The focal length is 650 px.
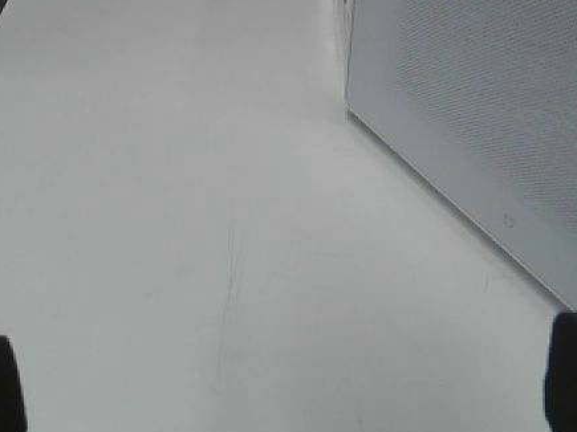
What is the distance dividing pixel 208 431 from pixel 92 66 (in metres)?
0.374

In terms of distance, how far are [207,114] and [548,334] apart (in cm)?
31.6

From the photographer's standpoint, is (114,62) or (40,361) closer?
(40,361)

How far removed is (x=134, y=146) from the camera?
0.528 meters

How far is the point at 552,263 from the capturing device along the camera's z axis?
409 millimetres

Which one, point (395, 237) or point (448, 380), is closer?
point (448, 380)

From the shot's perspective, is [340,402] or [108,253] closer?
[340,402]

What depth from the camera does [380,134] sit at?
1.706 ft

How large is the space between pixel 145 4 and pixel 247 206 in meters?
0.304

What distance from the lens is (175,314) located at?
1.380ft

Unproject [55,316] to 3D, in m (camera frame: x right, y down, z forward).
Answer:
(-0.149, 0.064, 0.421)

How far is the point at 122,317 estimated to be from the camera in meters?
0.420

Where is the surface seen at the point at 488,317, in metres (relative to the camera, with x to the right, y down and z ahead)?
(0.126, 0.064, 0.415)

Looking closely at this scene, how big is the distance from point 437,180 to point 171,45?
0.295 meters

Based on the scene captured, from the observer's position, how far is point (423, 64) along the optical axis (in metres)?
0.438

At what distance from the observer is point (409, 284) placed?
0.433 metres

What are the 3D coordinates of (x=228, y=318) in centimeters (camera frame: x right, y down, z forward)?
(-3.8, 6.6, 41.8)

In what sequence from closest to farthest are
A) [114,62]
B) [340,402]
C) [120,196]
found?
[340,402]
[120,196]
[114,62]

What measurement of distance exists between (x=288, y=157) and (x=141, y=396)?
0.721ft

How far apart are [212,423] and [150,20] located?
42.9 cm

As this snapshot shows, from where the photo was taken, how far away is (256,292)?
431 mm

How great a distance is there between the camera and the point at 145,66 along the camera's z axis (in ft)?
1.971

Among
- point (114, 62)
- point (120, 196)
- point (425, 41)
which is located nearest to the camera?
point (425, 41)
